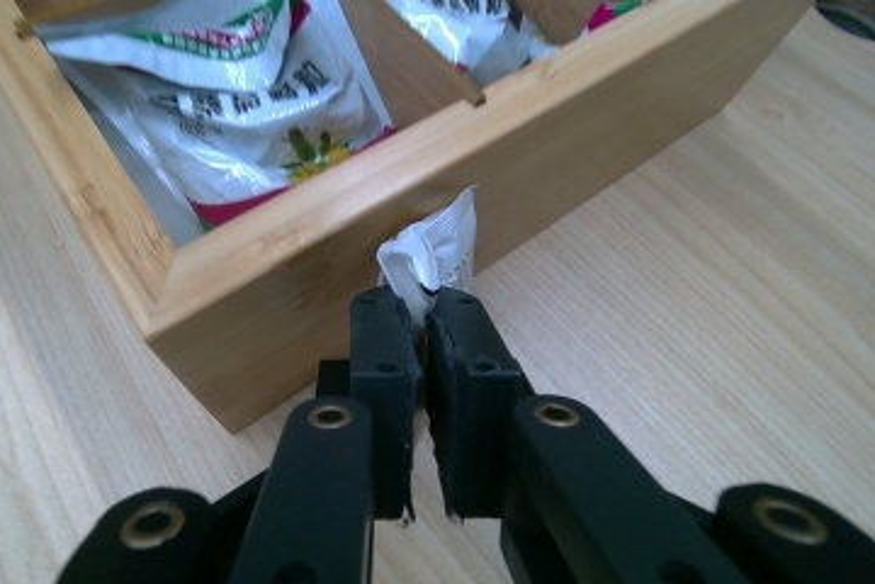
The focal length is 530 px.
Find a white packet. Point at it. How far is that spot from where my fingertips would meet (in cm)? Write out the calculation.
Where the fingertips would meet: at (410, 322), depth ≈ 11.2 cm
White packet: at (224, 57), depth ≈ 12.5 cm
Forward = object depth − fingertip depth = 12.5 − 11.2 = 1.3 cm
Right of the fingertips ≈ -4.3 cm
Down from the fingertips ≈ -6.2 cm
Straight-line distance = √(forward² + right² + down²) = √(1.3² + (-4.3)² + (-6.2)²) = 7.7 cm
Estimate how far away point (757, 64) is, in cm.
19.3
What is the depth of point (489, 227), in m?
0.148
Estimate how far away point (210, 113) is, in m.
0.120
